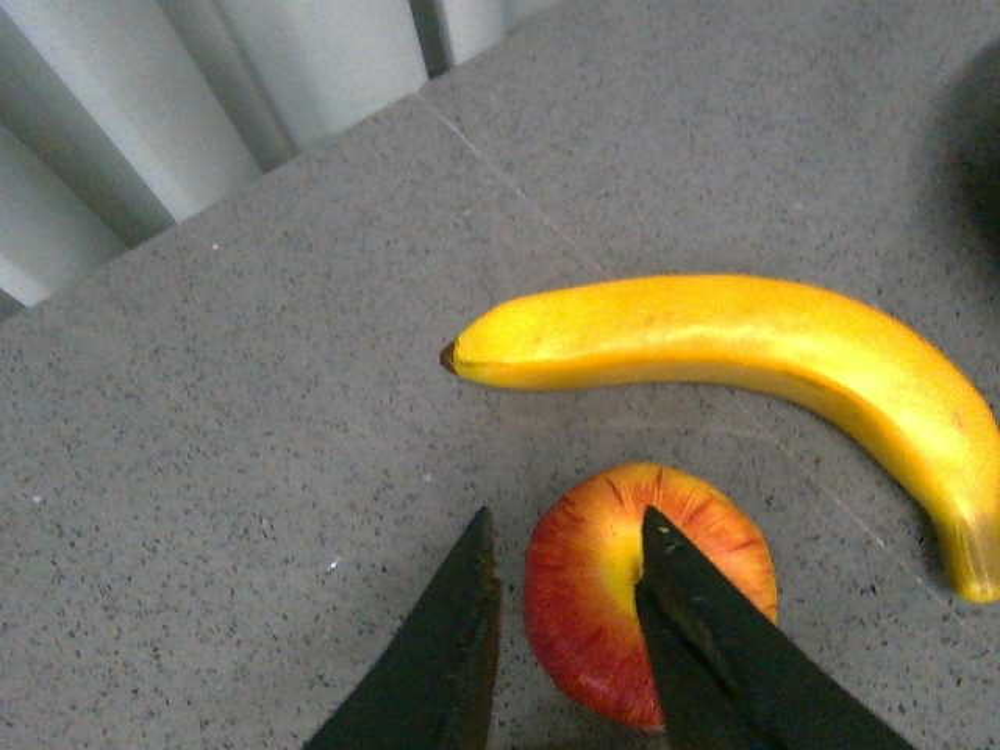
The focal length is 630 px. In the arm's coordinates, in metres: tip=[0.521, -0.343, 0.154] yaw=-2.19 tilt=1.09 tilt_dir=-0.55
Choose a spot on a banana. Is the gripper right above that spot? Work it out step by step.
Banana: pixel (807, 344)
Spot straight below the gripper: (560, 595)
Offset right in the image ≈ 0.081 m
Offset up in the image ≈ 0.081 m
Image right, in the arm's axes = (cos(yaw), sin(yaw)) = (cos(-2.19), sin(-2.19)) = (-0.580, -0.814)
Image up, in the arm's axes = (-sin(yaw), cos(yaw)) = (0.814, -0.580)
Move = offset right · image right + offset up · image up = 0.081 · (-0.580, -0.814) + 0.081 · (0.814, -0.580) = (0.019, -0.113) m
Target = tip + move = (0.521, -0.343) + (0.019, -0.113) = (0.540, -0.456) m
Distance to move = √(0.019² + (-0.113)²) = 0.115 m
Lined up (within 0.02 m)? 0.115 ≥ 0.02, so no
